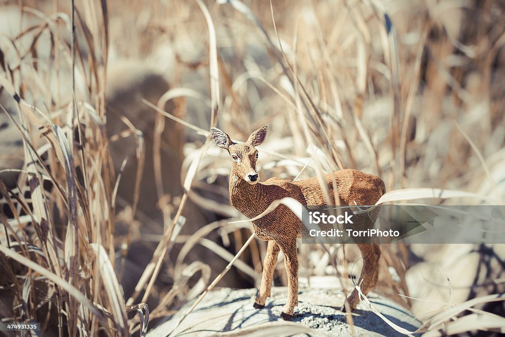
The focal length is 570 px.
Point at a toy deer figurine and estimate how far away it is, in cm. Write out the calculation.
Location: (287, 220)
Edges: (211, 131), (373, 287)
Apparent size = √((373 − 211)² + (287 − 131)²) = 225 px
Physical size ≈ 10.0 cm
Distance = focal length × physical size ÷ apparent size = 570 × 10.0 ÷ 225 = 25.3 cm
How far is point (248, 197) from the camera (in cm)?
24.3
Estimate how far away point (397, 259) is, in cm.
32.1
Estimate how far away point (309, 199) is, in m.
0.252
